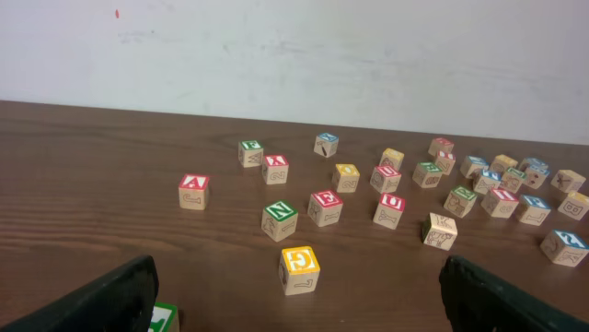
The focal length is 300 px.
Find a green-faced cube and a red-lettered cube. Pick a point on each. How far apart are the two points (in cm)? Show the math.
Green-faced cube: at (279, 215), depth ≈ 32.7 cm
Red-lettered cube: at (193, 188), depth ≈ 34.6 cm
Difference in the image plane ≈ 10.4 cm
Depth difference = 34.6 - 32.7 = 1.9 cm
Distance = √(difference in the image plane² + depth difference²) = √(10.4² + 1.9²) = 10.6 cm
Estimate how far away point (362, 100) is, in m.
0.621
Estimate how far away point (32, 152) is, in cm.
41.3
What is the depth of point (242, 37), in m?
0.527
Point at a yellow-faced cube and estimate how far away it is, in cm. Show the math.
Location: (299, 268)
Edge pixels: (296, 247), (301, 292)
Size in pixels = √((301 - 296)² + (292 - 247)²) = 45 px
Physical size ≈ 4.1 cm
Distance = focal length × physical size / size in pixels = 300 × 4.1 / 45 = 27.3 cm
